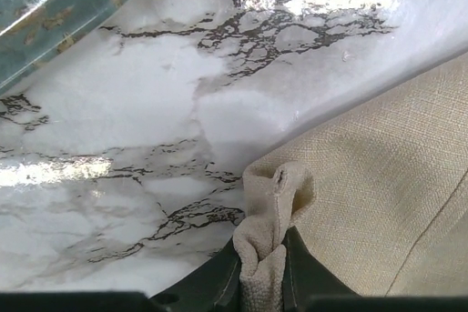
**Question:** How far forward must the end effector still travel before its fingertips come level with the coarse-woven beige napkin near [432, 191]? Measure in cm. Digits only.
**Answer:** 1.9

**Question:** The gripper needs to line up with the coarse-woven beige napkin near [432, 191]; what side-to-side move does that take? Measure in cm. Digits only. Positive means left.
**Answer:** -7.3

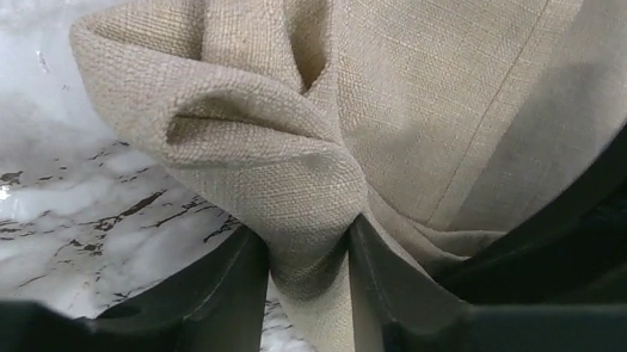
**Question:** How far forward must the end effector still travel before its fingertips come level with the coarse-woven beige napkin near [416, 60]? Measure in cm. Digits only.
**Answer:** 4.2

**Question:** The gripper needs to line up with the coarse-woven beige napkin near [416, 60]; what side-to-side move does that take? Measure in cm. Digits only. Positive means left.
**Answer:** -3.5

